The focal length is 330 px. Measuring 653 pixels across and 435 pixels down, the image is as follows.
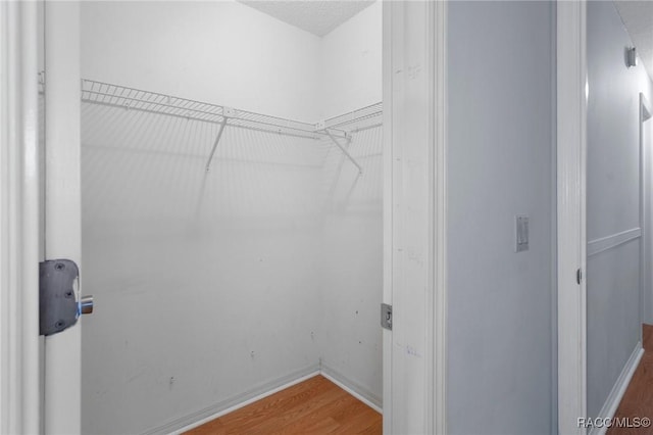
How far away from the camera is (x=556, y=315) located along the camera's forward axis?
1.31m

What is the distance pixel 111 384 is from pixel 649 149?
4.40 metres

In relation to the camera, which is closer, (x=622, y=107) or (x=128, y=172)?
(x=128, y=172)

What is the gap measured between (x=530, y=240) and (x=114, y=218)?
1.79 meters

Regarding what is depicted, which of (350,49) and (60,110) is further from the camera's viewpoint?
(350,49)

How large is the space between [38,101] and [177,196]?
1.47 metres

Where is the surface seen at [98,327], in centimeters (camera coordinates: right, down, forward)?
(-107, 52, 157)

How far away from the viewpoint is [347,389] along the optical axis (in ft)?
7.17

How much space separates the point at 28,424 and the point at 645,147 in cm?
401

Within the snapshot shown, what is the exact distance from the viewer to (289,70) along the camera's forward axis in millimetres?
2256

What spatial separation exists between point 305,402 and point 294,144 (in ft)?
5.42

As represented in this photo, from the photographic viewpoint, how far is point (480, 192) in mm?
949

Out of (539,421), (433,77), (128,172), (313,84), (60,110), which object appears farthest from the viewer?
(313,84)

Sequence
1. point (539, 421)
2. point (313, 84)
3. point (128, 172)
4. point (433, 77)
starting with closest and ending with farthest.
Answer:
point (433, 77), point (539, 421), point (128, 172), point (313, 84)

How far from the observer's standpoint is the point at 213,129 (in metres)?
1.91

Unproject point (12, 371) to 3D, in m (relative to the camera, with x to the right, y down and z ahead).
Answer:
(-0.35, 0.17, 0.37)

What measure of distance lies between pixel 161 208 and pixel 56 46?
4.73 ft

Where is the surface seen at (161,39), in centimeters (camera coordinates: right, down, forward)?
(-86, -93, 174)

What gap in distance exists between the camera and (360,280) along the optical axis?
2.14m

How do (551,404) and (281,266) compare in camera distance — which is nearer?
(551,404)

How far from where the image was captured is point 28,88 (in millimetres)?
387

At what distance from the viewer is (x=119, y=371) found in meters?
1.63

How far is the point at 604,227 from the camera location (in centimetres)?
167
